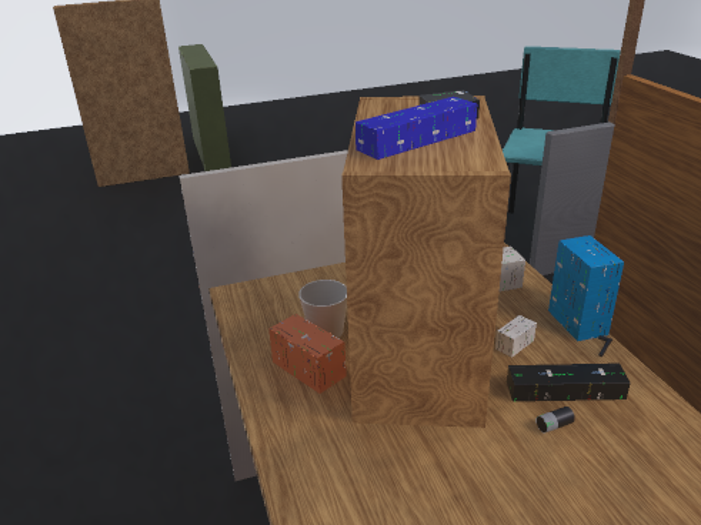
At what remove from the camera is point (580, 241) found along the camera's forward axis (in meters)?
1.152

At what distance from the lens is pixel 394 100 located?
1.056 metres

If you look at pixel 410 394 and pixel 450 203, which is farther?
pixel 410 394

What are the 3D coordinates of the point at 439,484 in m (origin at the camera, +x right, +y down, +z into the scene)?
(0.121, 0.303, 0.884)

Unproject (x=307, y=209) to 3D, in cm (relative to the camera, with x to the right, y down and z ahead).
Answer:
(-10.5, -13.2, 161.2)

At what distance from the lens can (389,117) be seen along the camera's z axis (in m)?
0.855

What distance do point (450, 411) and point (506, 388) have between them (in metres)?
0.134

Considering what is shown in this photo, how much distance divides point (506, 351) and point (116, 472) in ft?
4.690

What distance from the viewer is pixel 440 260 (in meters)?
0.838

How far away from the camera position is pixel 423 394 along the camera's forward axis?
952 mm

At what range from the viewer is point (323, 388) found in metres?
1.053

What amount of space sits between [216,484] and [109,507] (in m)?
0.315

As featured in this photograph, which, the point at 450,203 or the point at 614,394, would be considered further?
the point at 614,394

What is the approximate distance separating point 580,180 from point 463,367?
6.752 feet

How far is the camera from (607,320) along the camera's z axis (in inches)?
45.02

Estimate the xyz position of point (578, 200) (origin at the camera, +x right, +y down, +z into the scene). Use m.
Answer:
(0.971, -0.263, 2.802)

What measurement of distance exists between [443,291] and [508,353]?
319mm

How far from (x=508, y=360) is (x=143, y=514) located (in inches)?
50.69

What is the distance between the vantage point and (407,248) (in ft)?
2.735

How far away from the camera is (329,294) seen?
1.205 metres
